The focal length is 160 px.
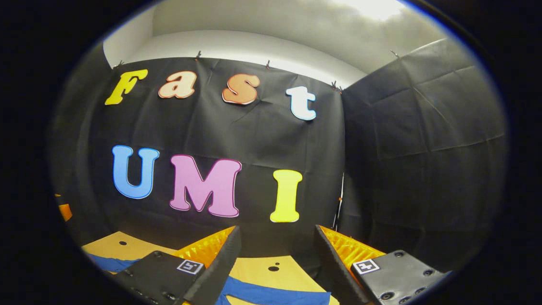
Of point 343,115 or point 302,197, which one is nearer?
point 302,197

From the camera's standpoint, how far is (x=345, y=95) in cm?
100.8

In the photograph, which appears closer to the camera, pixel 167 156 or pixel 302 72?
pixel 167 156

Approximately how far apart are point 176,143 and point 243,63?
0.738 meters

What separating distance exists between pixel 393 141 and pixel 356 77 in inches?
63.60

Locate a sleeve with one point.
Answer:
(282,298)

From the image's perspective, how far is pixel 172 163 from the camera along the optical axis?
2.150ft

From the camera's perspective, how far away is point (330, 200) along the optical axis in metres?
0.840

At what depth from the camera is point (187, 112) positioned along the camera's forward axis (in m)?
0.720

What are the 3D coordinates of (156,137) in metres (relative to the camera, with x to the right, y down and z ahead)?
(-0.601, -0.103, 0.645)

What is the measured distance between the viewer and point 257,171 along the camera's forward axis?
2.489ft

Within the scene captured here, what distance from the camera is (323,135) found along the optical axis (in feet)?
3.057

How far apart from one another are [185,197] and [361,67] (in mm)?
2701

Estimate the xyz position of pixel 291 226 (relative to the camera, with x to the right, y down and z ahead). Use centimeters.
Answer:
(11.1, 45.6, 75.0)

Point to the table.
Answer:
(123, 244)

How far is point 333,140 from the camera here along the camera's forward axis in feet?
3.063

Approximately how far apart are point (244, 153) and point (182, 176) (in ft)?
1.117

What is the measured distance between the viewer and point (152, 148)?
62.9 cm

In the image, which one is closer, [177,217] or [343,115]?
[177,217]
